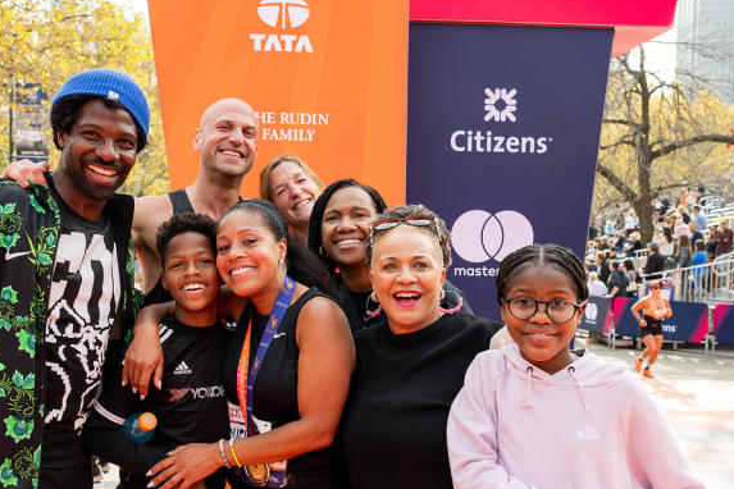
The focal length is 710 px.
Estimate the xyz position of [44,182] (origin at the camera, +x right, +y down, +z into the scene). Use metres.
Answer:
(-0.99, -0.19, 2.10)

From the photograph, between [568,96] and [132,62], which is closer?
[568,96]

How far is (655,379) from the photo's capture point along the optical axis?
10903 mm

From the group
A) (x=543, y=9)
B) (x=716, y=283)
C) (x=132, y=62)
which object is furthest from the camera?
(x=132, y=62)

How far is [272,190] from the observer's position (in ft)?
10.4

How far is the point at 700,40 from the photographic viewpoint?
2253cm

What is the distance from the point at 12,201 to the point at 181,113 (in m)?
1.88

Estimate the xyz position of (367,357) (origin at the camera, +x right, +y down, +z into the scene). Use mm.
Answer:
(-3, 351, 2163)

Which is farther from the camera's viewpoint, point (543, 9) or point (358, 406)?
point (543, 9)

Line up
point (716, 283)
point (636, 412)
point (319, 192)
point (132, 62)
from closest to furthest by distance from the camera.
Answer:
1. point (636, 412)
2. point (319, 192)
3. point (716, 283)
4. point (132, 62)

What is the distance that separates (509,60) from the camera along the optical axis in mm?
4551

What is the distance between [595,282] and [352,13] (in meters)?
14.6

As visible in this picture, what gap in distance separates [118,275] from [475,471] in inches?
49.0

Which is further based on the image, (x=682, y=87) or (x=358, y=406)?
(x=682, y=87)

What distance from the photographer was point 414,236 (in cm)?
214

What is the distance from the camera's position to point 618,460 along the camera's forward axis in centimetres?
180

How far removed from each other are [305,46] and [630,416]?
9.06ft

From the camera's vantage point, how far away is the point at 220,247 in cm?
222

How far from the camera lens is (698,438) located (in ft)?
24.4

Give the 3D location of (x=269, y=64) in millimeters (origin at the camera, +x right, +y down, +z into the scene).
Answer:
(-535, -963, 3875)

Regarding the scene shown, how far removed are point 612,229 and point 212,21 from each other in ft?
118

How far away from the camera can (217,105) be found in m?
3.16

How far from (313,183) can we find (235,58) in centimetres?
105
